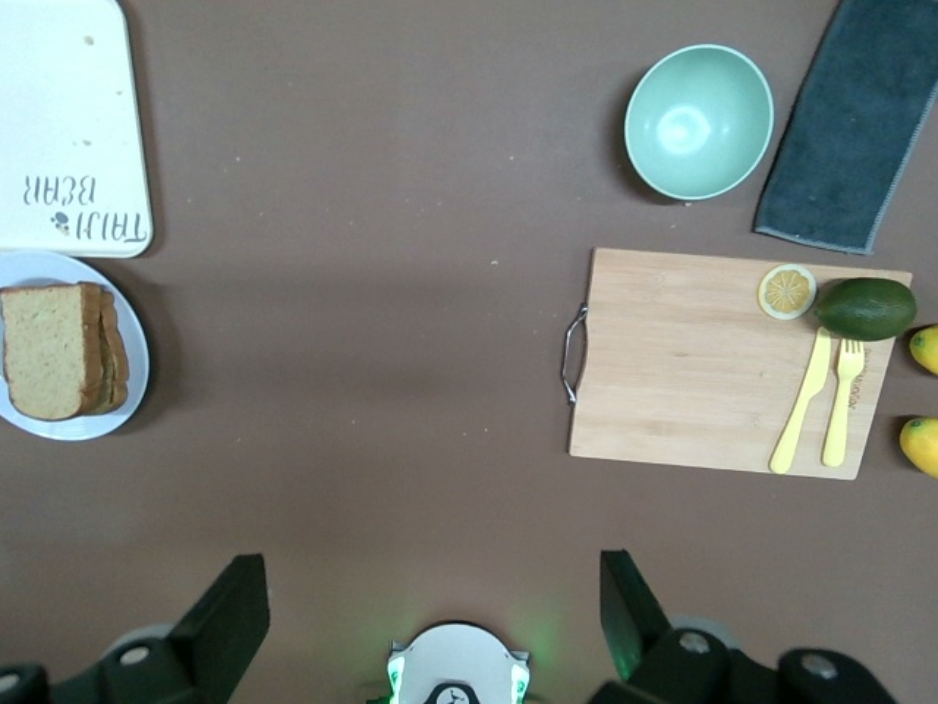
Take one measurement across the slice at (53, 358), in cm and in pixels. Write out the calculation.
Physical span: about 13.9 cm
Endpoints: (50, 286), (56, 420)
Span in the image = sqrt((56 - 50)^2 + (420 - 286)^2) = 134 px
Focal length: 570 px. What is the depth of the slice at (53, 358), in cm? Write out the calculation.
Depth = focal length * physical span / span in the image = 570 * 13.9 / 134 = 59.1 cm
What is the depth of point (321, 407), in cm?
66.9
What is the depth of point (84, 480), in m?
0.716
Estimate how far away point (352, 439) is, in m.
0.678
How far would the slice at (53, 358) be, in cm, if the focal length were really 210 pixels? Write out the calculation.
Depth = focal length * physical span / span in the image = 210 * 13.9 / 134 = 21.8 cm
